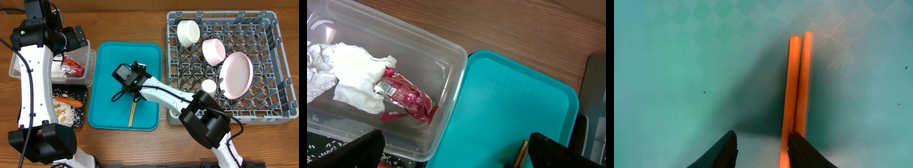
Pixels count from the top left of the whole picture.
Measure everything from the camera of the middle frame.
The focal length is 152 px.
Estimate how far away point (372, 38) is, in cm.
30.9
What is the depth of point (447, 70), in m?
0.333
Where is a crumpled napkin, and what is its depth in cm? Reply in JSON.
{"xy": [353, 74], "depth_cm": 26.0}
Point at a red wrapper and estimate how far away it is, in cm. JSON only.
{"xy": [404, 95], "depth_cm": 25.7}
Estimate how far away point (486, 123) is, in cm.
34.3
